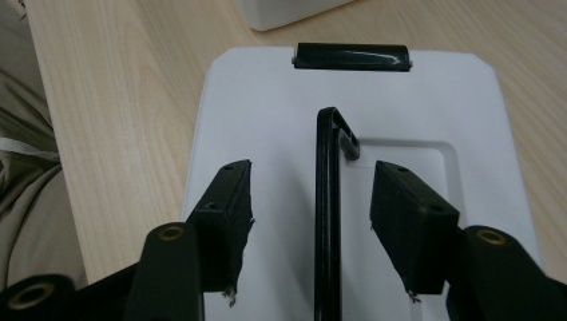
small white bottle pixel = no small white bottle visible
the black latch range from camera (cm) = 18.2
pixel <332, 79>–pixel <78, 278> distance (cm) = 26.5
